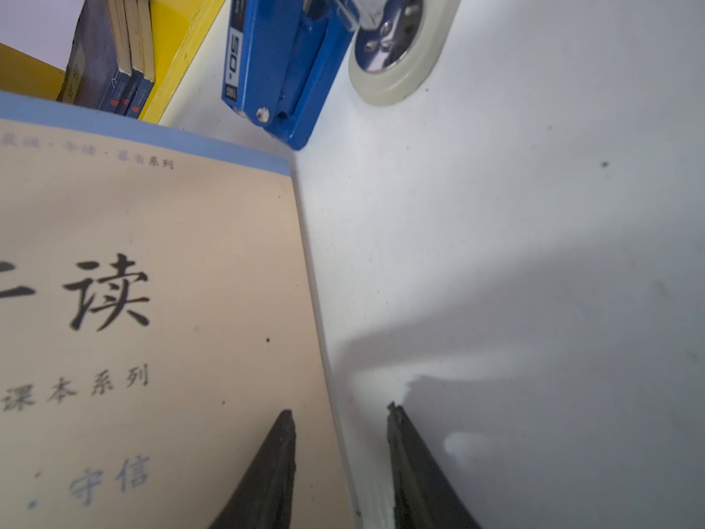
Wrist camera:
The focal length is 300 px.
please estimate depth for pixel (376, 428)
101 mm
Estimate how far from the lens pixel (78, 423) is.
72 mm
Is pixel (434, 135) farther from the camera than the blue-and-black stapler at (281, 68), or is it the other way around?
The blue-and-black stapler at (281, 68)
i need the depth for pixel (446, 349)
87 mm
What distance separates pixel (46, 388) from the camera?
71 mm
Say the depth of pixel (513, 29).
82 mm
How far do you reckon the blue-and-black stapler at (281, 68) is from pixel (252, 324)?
101 mm
